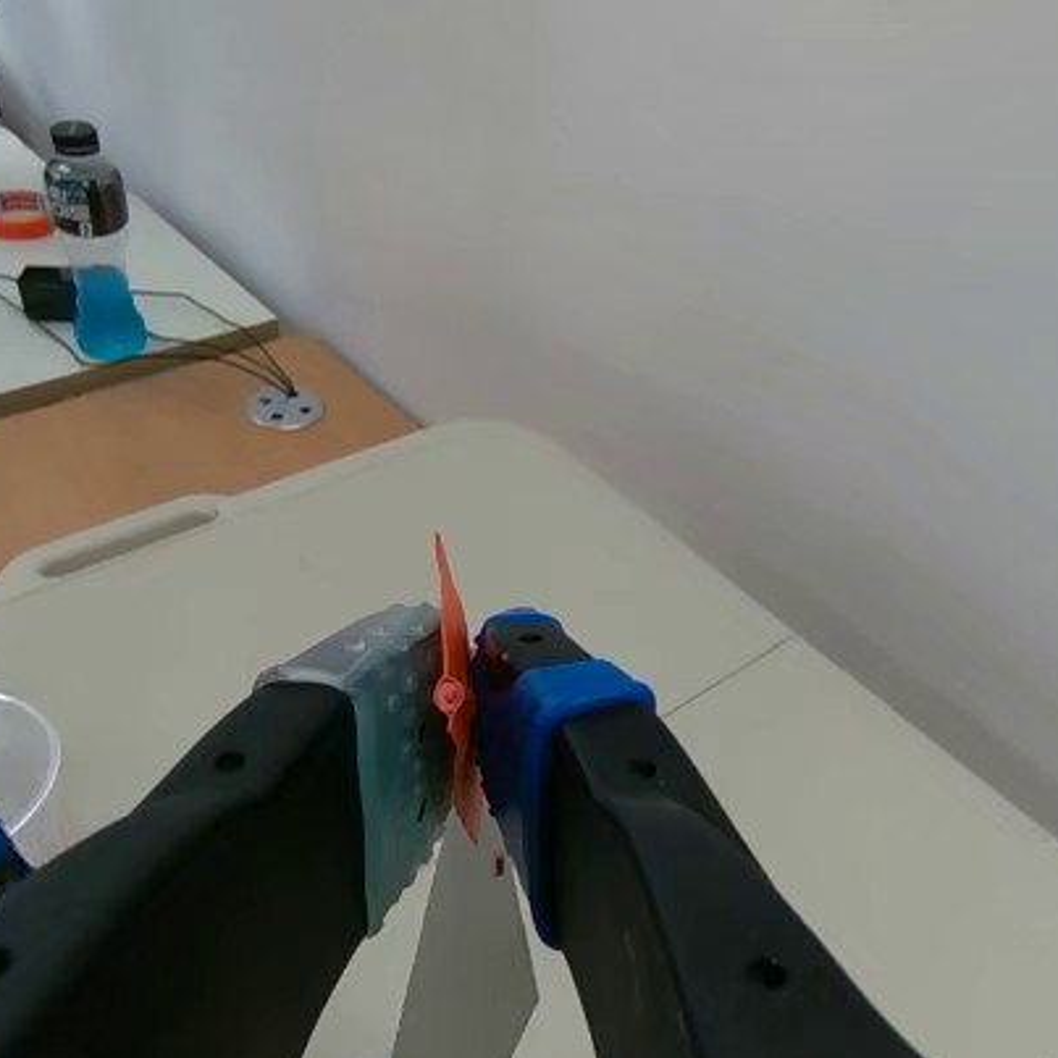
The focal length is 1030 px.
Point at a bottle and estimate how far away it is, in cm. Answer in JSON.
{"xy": [82, 182], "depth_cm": 91.6}
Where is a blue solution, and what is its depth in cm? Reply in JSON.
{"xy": [111, 334], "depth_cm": 103.7}
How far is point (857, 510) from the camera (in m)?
0.699
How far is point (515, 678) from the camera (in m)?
0.110
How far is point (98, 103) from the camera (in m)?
1.300
